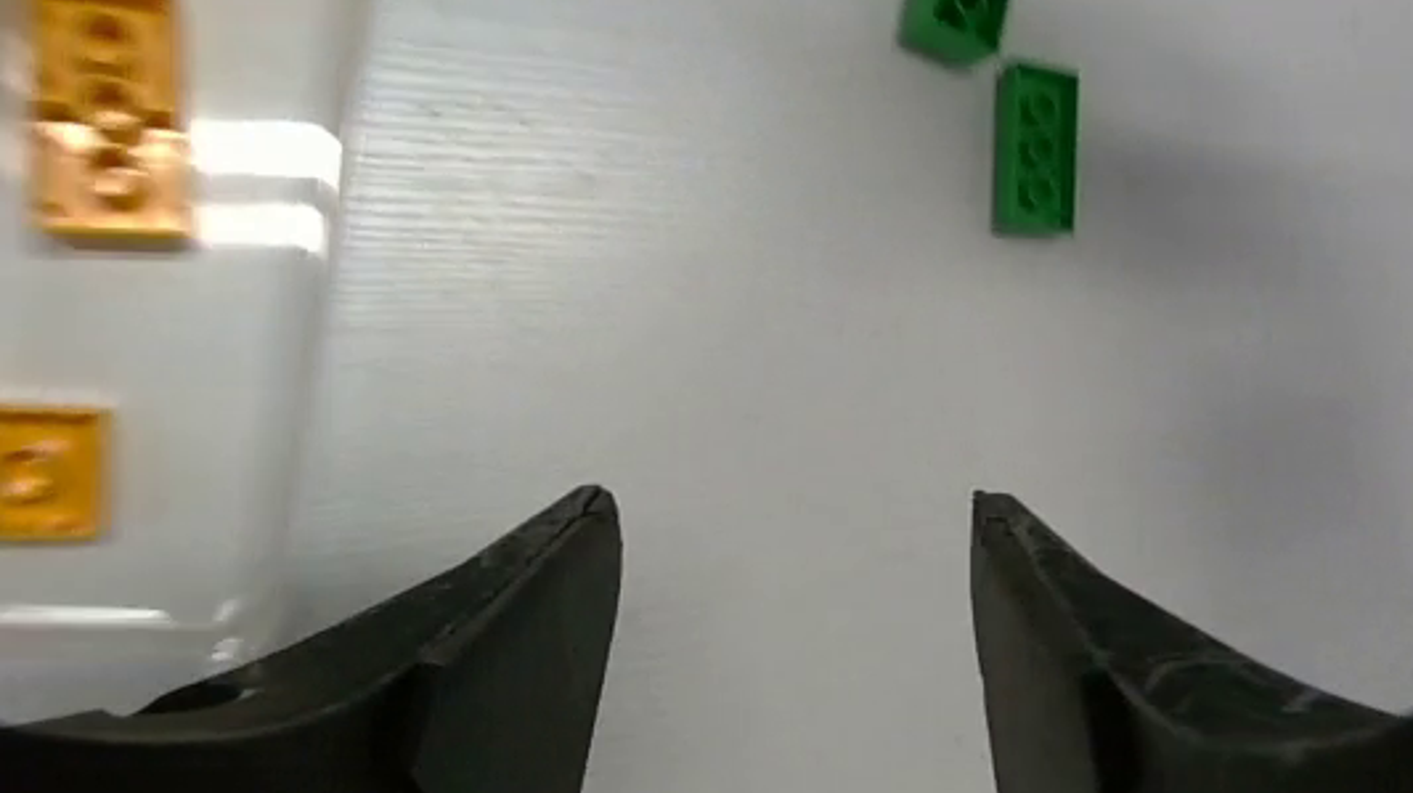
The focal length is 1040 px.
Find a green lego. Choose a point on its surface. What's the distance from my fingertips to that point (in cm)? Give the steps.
Where the fingertips would meet: at (791, 514), depth ≈ 14.9 cm
Green lego: at (1035, 94), depth ≈ 39.9 cm
Ahead = object depth - fingertip depth = 39.9 - 14.9 = 25.0 cm
Right of the fingertips ≈ 8.5 cm
Down from the fingertips ≈ -13.3 cm
Distance = sqrt(ahead^2 + right^2 + down^2) = sqrt(25.0^2 + 8.5^2 + (-13.3)^2) = 29.6 cm
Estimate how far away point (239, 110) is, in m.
0.280
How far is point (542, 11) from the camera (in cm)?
32.0
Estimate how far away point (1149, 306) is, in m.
0.442
